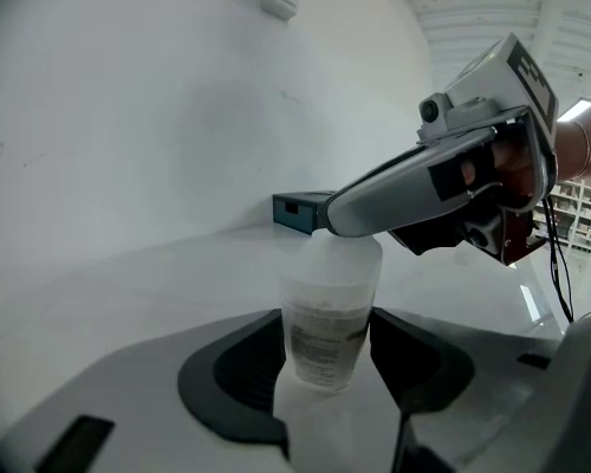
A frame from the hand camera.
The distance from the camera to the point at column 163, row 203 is 28.8 centimeters.
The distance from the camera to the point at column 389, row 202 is 7.5 centimeters.
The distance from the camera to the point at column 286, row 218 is 39.7 centimeters.
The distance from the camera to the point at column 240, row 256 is 27.5 centimeters.
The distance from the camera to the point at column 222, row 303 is 17.8 centimeters.
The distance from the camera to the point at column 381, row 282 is 20.1 centimeters.
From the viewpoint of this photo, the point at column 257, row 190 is 39.9 centimeters away.
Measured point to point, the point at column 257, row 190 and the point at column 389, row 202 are 36.1 centimeters apart.
